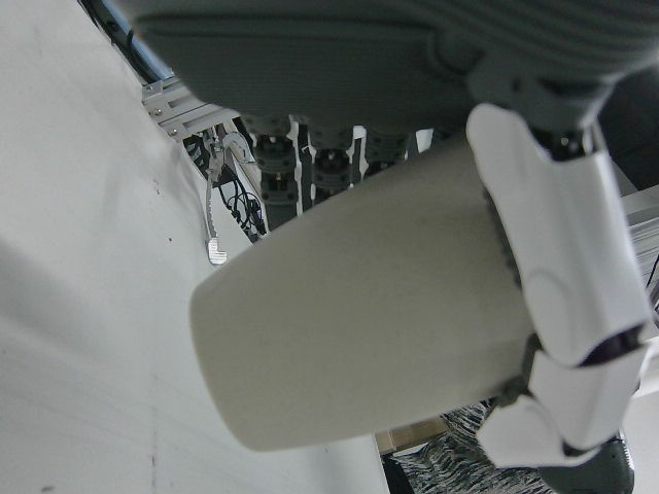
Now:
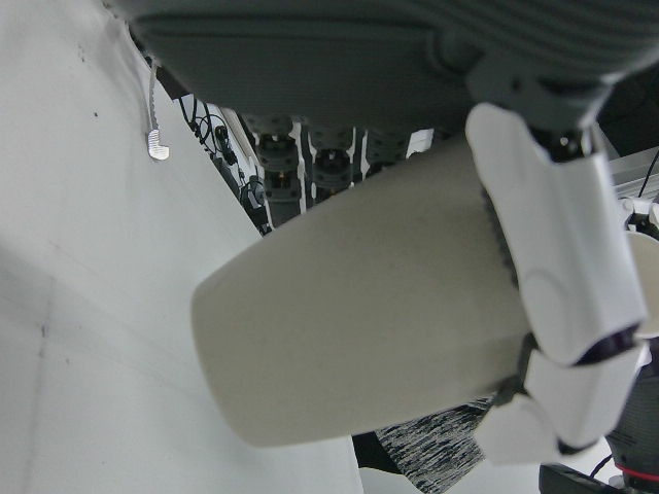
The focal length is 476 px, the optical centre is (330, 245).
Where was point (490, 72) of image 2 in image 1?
on the gripper
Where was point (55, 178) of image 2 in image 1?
[148, 312]
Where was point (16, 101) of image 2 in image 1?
[118, 251]
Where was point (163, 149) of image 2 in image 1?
[221, 254]
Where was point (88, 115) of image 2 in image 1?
[165, 242]
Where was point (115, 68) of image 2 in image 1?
[180, 188]
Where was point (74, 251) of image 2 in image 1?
[167, 376]
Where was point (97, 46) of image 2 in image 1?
[166, 174]
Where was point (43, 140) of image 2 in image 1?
[138, 279]
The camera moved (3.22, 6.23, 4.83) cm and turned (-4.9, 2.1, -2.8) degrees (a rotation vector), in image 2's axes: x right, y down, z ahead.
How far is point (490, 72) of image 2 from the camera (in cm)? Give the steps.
In image 1: it moves with the camera, so can't triangulate
Estimated depth ~ 7.2 cm
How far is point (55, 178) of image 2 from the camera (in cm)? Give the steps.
In image 1: (148, 312)
Lens distortion: small
Corrected for the turn = (148, 312) rotated by (4.9, -2.1, 2.8) degrees = (127, 262)
Parallax in y = 262 - 178 = 84 px
Pixels from centre = 262 - 245 = 17 px
Depth = (focal length * move down - pixels from centre * move ahead) / parallax = (476 * 6.23 - 17 * 4.83) / 84 = (2965.48 - 82.11) / 84 = 2883.37 / 84 = 34.3 cm
